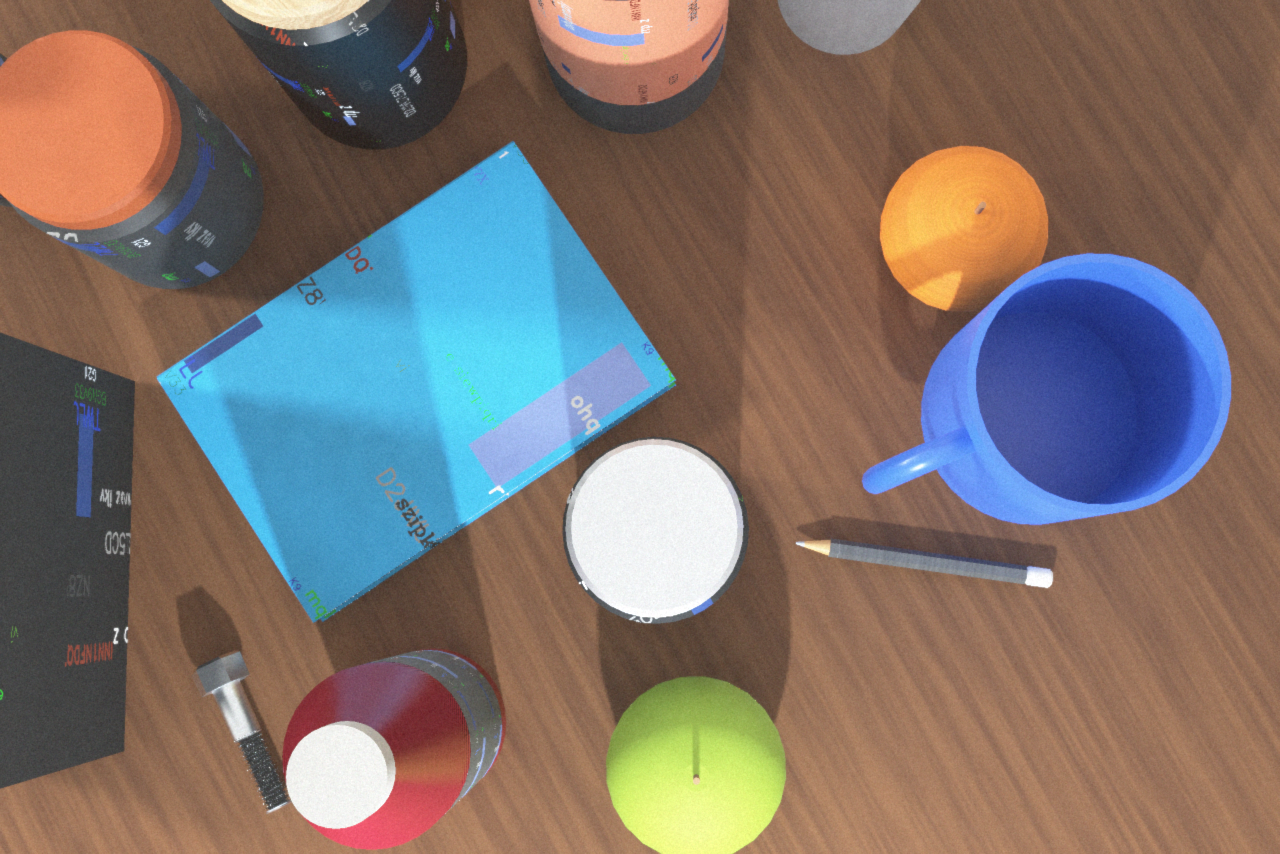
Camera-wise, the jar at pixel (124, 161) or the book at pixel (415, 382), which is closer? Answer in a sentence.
The jar is the nearer one.
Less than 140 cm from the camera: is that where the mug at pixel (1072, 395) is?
Yes.
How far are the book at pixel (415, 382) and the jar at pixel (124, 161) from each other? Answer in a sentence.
My estimate is 14.5 cm.
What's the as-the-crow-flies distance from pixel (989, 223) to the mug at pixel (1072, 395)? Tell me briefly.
Somewhere around 9.1 cm.
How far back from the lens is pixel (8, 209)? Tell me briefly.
65.5 cm, roughly.
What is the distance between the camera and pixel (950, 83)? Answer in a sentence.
I'd say 64.8 cm.
